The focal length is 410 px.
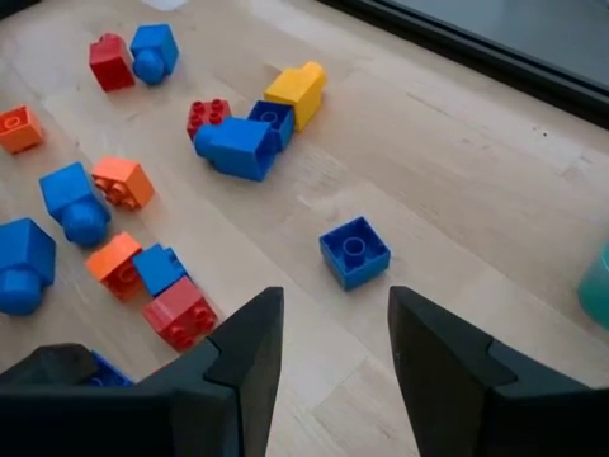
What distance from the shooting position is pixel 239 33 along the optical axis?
440mm

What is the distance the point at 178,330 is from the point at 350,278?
10.2 cm

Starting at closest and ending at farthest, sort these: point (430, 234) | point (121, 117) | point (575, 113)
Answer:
point (430, 234) → point (575, 113) → point (121, 117)

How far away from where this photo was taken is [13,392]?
0.035 m

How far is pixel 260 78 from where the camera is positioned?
391 millimetres

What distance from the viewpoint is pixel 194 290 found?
0.761ft

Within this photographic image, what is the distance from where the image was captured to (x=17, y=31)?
0.491 meters

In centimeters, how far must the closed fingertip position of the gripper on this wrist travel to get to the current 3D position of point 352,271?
13.2

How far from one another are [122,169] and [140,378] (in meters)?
0.146

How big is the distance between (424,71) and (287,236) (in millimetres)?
208

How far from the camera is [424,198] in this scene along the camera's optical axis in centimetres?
29.2

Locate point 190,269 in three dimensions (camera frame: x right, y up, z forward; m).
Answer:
(-0.077, -0.028, 0.277)

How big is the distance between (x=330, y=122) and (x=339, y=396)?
0.218 meters

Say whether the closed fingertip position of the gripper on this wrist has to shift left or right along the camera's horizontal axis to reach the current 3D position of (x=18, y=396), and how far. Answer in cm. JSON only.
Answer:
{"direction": "left", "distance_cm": 3.3}

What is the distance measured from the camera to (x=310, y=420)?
0.217m

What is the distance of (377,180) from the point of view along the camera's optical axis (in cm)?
30.5

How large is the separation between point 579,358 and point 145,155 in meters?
0.336

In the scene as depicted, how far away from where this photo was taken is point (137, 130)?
0.364 meters

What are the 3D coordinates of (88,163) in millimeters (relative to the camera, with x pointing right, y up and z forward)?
(-185, 56, 347)

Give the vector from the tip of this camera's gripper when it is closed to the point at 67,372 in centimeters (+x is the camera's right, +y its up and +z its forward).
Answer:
(-10.7, -4.1, 5.8)

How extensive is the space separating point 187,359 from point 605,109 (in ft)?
1.167

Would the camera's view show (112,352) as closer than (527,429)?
No

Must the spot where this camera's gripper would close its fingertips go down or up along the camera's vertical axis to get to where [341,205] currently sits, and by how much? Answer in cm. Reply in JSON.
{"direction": "up", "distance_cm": 3.6}

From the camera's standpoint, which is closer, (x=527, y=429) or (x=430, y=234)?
(x=527, y=429)

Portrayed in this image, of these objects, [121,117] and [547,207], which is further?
[121,117]

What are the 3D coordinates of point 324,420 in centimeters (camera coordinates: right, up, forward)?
(1.0, -10.1, 21.6)

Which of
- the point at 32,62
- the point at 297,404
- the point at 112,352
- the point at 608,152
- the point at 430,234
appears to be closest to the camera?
the point at 297,404
